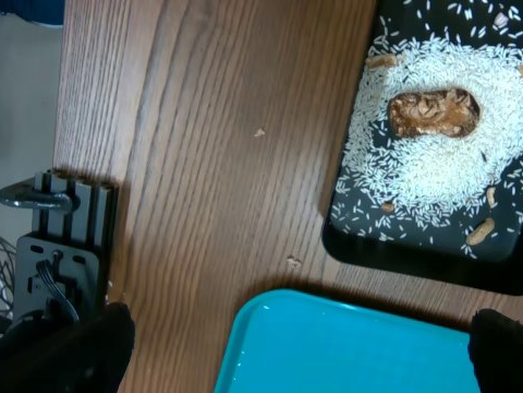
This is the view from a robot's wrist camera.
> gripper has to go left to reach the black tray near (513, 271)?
no
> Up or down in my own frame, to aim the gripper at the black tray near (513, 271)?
Down.
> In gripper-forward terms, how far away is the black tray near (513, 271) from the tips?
Approx. 17.7 centimeters.
